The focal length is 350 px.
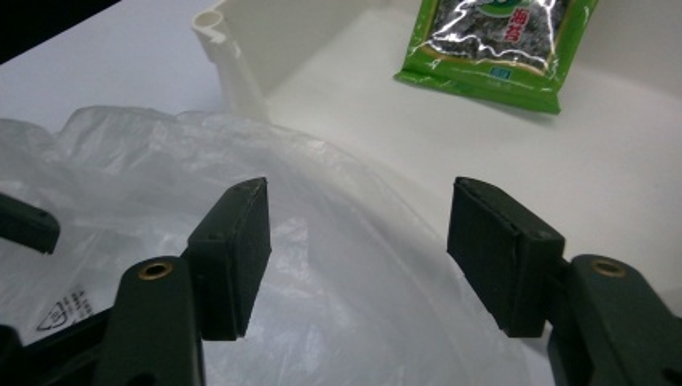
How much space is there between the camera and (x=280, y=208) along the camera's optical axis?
206mm

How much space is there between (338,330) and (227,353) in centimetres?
5.9

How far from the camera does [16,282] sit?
0.672 feet

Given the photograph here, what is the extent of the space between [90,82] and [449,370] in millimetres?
380

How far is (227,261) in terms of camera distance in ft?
0.232

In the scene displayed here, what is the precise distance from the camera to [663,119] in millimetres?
225

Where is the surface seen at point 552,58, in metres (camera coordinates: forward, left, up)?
(0.216, -0.132, 0.083)

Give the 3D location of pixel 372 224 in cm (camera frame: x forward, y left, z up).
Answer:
(19.5, -1.8, -1.8)

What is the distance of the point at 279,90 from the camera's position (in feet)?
0.920

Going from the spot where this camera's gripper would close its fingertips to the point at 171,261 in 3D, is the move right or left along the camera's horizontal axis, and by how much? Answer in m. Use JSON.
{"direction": "left", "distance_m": 0.043}

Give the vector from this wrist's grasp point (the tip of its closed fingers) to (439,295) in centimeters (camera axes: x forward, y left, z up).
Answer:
(6.8, -4.3, -4.6)

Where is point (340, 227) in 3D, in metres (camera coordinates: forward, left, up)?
(0.201, 0.000, -0.020)

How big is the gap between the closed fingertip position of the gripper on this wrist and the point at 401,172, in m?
0.122

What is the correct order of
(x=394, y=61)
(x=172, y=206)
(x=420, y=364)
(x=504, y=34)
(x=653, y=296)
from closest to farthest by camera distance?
(x=653, y=296), (x=420, y=364), (x=172, y=206), (x=504, y=34), (x=394, y=61)

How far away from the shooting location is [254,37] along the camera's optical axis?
0.241 meters

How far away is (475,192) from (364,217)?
106 millimetres

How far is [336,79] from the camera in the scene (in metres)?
0.285

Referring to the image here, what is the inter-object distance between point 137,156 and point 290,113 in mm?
121

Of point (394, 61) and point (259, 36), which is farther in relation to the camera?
point (394, 61)

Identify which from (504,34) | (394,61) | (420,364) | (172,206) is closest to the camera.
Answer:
(420,364)

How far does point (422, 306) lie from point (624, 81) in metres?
0.219

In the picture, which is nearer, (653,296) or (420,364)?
(653,296)

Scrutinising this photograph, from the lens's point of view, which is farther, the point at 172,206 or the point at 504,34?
the point at 504,34

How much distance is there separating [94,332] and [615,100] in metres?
0.305

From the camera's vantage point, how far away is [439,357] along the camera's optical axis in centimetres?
16.5

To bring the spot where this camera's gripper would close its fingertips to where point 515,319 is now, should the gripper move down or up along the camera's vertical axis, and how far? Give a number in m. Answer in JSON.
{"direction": "down", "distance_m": 0.021}

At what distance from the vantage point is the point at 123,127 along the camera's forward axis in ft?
0.588
